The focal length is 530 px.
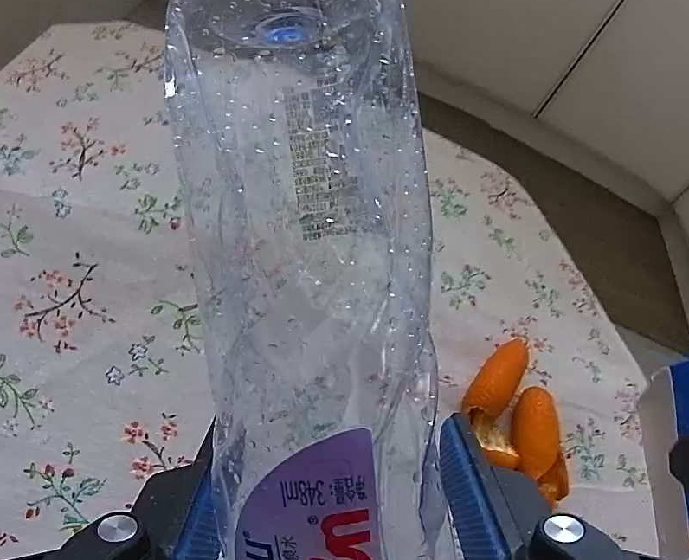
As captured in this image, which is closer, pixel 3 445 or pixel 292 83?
pixel 292 83

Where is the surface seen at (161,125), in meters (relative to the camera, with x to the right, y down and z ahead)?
(-0.127, -0.108, 0.346)

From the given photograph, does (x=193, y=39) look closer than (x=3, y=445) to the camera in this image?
Yes

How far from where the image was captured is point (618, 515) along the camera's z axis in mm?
308

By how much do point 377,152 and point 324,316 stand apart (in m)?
0.029

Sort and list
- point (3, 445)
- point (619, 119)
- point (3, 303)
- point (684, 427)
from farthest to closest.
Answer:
1. point (619, 119)
2. point (3, 303)
3. point (3, 445)
4. point (684, 427)

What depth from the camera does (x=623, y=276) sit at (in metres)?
0.931

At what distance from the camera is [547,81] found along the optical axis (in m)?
0.907

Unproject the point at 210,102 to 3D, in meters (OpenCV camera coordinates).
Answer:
(-0.023, -0.031, 0.088)

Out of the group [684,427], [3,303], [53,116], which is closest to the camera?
[684,427]

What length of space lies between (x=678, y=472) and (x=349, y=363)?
16.0 centimetres

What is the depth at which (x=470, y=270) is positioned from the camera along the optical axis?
37.9 centimetres

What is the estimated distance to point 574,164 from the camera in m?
1.051

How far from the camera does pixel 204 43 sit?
87 mm

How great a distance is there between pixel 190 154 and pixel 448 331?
0.271m

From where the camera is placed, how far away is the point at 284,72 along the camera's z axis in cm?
8.7

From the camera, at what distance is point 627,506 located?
314 millimetres

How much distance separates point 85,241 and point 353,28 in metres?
0.241

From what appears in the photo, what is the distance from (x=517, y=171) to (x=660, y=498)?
873 mm

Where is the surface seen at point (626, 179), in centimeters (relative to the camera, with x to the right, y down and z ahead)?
(61.6, -22.4, 104.4)

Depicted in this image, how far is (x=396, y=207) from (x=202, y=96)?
3.9 centimetres

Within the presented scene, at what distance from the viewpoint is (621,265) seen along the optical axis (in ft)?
3.127

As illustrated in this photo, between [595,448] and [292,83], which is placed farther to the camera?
[595,448]
